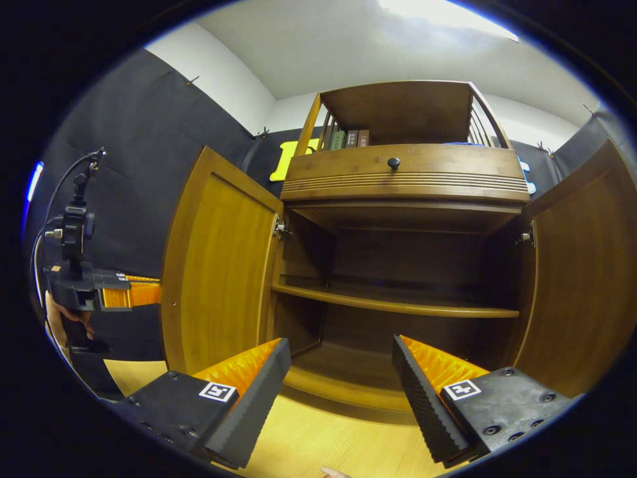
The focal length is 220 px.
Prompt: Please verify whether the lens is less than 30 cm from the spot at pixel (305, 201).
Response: no

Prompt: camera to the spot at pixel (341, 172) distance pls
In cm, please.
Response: About 50.0 cm from the camera.

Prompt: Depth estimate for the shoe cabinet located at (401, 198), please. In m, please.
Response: I'd say 0.431 m.

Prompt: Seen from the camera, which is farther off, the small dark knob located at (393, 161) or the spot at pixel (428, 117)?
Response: It's the spot at pixel (428, 117).

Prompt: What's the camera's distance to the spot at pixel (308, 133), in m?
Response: The spot at pixel (308, 133) sits about 0.686 m away.

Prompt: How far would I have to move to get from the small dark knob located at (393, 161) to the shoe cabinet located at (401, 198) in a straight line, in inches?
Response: They're about 3.9 in apart.

